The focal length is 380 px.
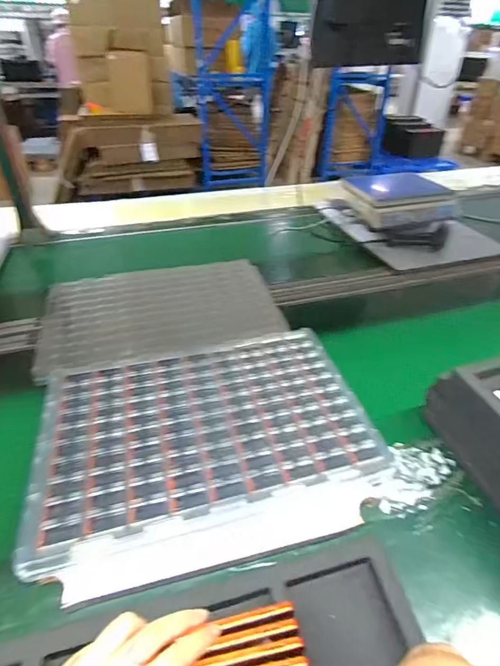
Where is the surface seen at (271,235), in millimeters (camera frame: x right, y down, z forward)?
(86, -393, 1522)

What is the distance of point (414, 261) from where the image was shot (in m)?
1.09

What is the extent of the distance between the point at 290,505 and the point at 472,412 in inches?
10.61

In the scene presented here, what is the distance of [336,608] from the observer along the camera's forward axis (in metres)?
0.40

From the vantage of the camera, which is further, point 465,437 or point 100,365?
point 100,365

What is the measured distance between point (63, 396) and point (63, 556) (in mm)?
231

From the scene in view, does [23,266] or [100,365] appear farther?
[23,266]

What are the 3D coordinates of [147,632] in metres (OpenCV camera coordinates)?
(-0.078, 0.227, 0.298)

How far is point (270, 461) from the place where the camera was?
1.657ft

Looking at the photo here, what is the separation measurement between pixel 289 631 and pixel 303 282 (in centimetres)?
75.7

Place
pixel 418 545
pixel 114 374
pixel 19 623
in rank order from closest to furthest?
1. pixel 19 623
2. pixel 418 545
3. pixel 114 374

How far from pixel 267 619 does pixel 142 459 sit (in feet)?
0.81

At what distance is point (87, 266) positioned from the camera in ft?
4.11

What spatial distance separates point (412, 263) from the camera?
3.564 ft

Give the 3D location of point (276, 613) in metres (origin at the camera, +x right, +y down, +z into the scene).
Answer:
(0.024, 0.247, 0.342)

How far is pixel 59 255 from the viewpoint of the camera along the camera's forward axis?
1.19 m

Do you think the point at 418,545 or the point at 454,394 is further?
the point at 454,394

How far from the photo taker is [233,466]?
499mm

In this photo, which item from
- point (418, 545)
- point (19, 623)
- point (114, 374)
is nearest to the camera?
point (19, 623)

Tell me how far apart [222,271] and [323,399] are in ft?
1.36

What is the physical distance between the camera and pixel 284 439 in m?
0.53

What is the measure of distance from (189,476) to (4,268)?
940 millimetres

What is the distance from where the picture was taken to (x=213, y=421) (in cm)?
55.8
